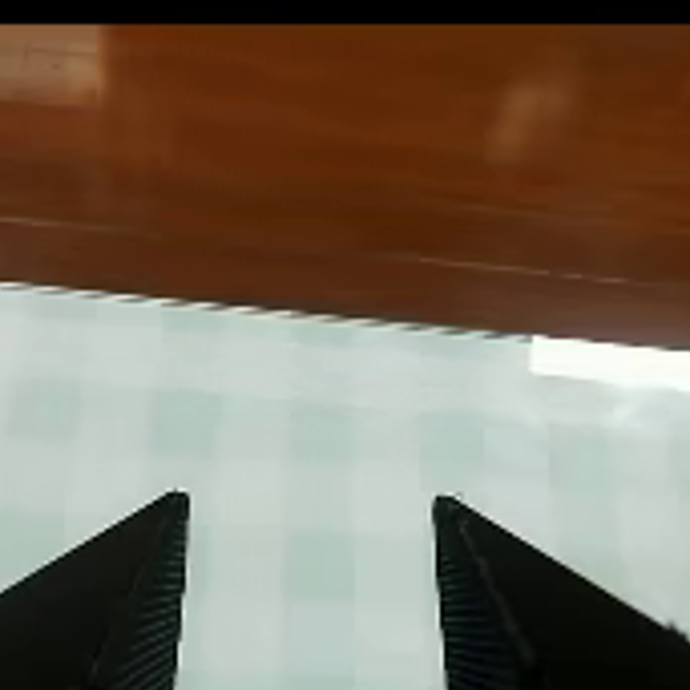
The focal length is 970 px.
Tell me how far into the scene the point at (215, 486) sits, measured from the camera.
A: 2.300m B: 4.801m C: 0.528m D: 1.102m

C

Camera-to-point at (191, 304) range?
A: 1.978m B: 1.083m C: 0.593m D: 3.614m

C

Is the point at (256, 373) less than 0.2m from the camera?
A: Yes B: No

B

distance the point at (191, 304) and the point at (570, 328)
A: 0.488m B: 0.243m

B

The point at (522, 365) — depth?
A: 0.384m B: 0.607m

B

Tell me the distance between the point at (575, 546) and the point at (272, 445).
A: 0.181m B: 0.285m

A

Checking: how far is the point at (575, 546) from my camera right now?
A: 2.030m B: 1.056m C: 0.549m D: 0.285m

C

